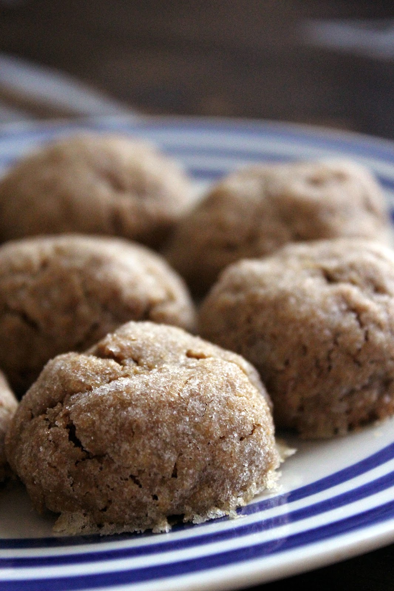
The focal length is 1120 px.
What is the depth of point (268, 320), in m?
0.240
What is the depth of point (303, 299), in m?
0.239
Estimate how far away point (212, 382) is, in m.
0.215
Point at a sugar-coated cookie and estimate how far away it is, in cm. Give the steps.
Location: (143, 433)
Endpoints: (6, 450), (271, 419)
Apparent span = sqrt((271 - 6)^2 + (450 - 419)^2) = 267 px
Real span: about 5.0 cm
Distance = focal length * real span / apparent span = 1120 * 5.0 / 267 = 21.0 cm
